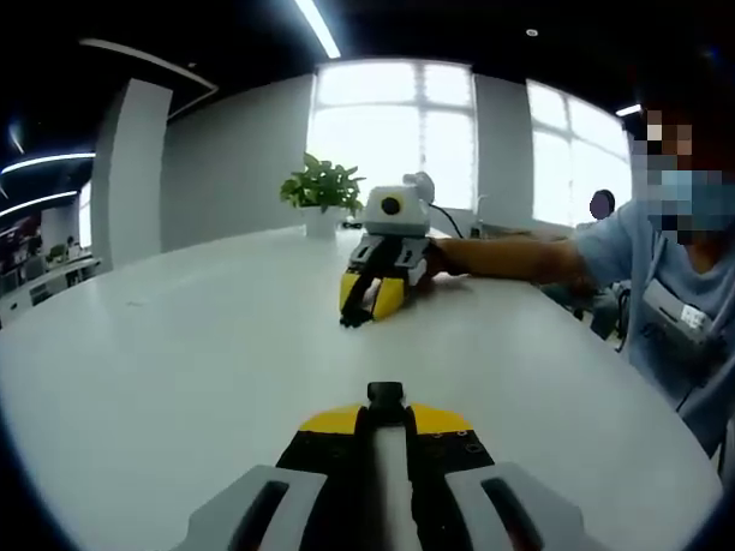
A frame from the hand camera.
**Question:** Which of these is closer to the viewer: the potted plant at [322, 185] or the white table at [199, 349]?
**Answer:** The white table is in front.

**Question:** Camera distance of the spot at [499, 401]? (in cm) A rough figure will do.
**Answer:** The spot at [499, 401] sits about 12 centimeters away.

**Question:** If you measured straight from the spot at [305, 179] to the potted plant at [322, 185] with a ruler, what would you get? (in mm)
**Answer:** About 87 millimeters, straight-line.

